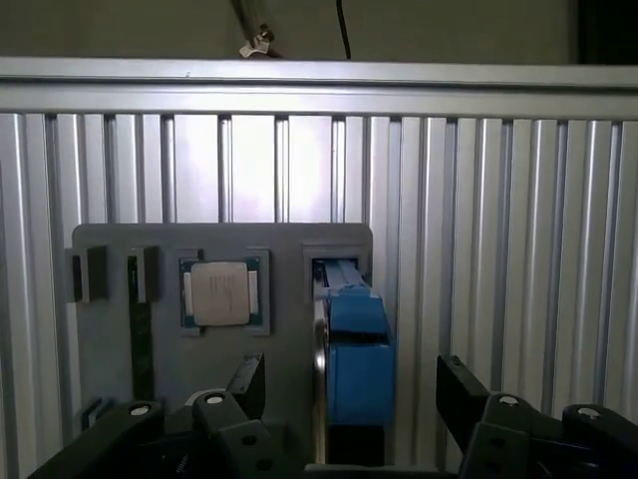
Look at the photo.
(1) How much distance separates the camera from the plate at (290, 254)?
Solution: It's 26.8 cm away.
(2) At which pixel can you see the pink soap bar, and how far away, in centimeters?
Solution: I don't see a pink soap bar.
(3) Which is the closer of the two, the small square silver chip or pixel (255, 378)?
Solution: Pixel (255, 378), I think.
